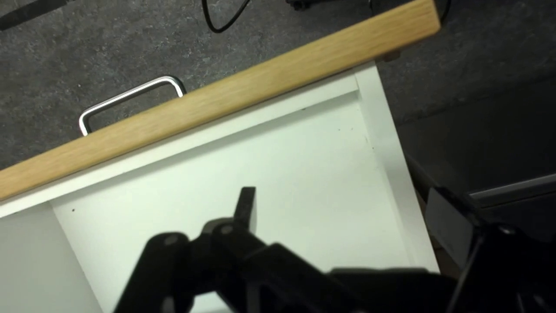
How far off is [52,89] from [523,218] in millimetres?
1424

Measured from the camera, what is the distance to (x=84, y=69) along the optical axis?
113.8 cm

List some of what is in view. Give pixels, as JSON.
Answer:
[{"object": "silver bar handle", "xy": [124, 95]}]

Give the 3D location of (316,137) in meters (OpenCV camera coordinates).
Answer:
(0.035, -0.019, 0.302)

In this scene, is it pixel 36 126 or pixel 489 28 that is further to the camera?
pixel 36 126

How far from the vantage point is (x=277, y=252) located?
0.313ft

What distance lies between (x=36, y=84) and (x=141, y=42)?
0.470m

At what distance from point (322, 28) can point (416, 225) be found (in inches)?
34.29

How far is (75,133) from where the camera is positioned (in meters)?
1.201

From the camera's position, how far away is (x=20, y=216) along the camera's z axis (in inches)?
13.45

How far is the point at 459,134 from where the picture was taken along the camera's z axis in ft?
1.738

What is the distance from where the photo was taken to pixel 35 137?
1.244 metres

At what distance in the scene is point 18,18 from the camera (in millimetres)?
1151

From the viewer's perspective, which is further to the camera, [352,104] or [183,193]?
[183,193]

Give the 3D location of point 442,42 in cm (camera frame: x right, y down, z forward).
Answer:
(46.3, -32.3, 90.3)

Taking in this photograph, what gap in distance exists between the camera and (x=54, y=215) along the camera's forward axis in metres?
0.376

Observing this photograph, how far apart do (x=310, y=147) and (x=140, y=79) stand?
38.50 inches

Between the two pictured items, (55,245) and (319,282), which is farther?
(55,245)
